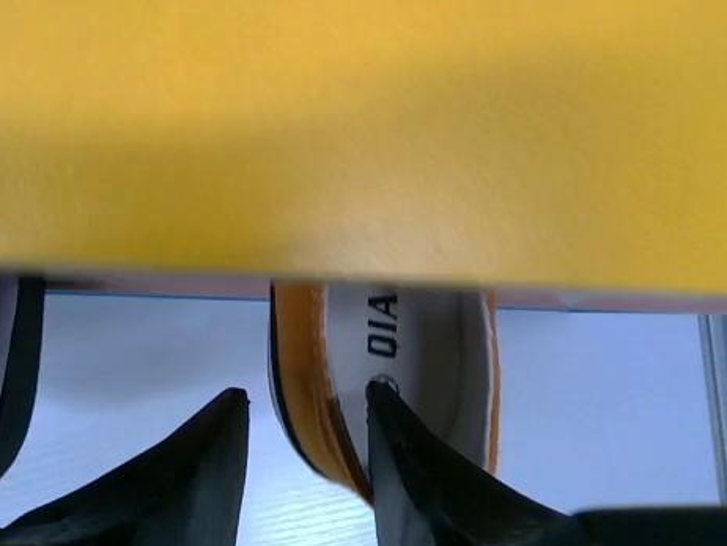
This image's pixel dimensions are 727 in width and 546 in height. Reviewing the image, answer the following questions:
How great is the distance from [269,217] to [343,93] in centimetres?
1.7

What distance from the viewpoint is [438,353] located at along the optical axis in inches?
6.44

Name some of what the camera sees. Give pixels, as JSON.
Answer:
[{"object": "shelf", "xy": [296, 95]}]

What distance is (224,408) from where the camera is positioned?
0.400ft

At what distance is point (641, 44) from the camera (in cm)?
8.0

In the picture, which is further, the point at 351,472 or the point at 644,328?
the point at 644,328

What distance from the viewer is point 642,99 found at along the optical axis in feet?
0.265

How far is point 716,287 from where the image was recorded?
0.083 meters

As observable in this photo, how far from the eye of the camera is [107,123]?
72 millimetres

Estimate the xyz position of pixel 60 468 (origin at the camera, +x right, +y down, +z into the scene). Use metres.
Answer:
(-0.158, 0.101, 0.307)

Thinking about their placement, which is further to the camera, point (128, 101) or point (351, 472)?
point (351, 472)

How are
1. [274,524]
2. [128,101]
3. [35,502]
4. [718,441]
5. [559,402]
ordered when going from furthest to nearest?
[718,441], [559,402], [274,524], [35,502], [128,101]

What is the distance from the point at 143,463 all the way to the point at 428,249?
5.5 centimetres

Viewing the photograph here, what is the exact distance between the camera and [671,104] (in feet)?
0.267

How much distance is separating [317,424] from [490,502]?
75 millimetres

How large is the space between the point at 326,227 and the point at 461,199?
0.055 ft

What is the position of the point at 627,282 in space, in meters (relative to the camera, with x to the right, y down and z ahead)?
(0.033, 0.001, 0.081)

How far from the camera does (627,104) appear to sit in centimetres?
8.0
